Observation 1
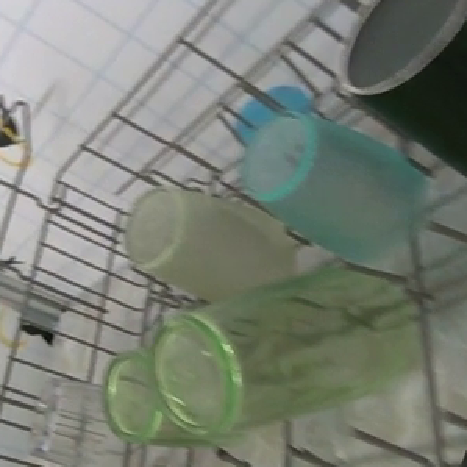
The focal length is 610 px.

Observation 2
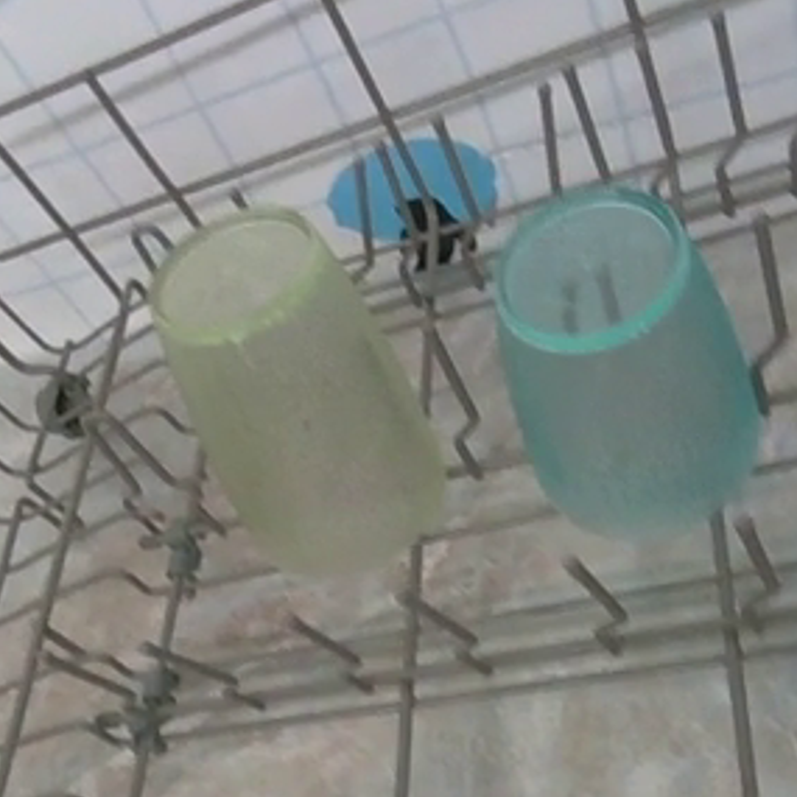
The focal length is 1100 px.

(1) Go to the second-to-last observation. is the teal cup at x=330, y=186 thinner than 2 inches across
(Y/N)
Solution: N
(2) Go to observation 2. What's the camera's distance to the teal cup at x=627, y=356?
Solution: Its depth is about 11.5 inches.
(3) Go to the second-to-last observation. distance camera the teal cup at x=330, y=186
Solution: Somewhere near 13.4 inches.
